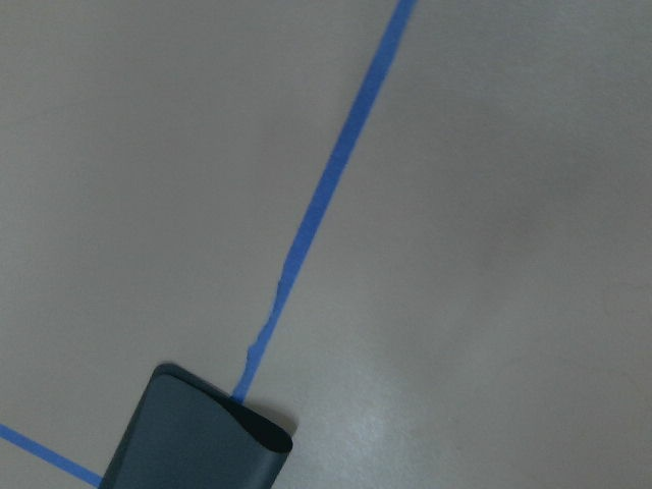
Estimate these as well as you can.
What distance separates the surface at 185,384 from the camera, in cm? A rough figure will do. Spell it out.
twenty-nine centimetres
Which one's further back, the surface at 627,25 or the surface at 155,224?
the surface at 155,224
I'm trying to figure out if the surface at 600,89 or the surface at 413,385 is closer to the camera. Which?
the surface at 600,89
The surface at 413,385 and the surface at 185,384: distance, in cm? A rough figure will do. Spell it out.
fourteen centimetres
